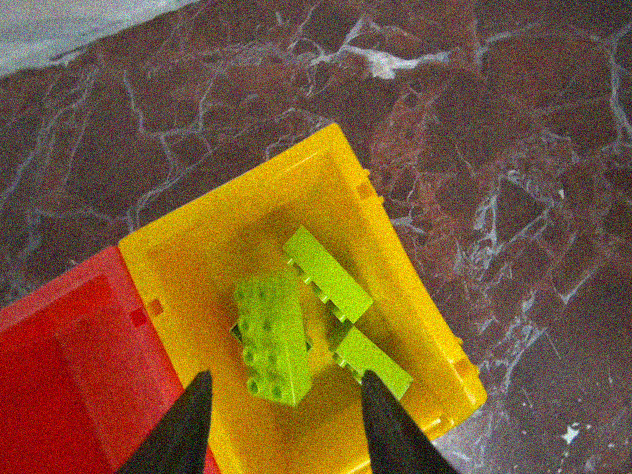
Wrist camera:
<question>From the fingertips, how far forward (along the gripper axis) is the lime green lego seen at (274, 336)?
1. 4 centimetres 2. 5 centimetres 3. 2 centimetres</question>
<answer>2</answer>
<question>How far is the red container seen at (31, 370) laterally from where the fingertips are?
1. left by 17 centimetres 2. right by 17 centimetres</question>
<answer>1</answer>
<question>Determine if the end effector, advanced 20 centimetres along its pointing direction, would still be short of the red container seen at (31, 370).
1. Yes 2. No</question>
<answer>2</answer>
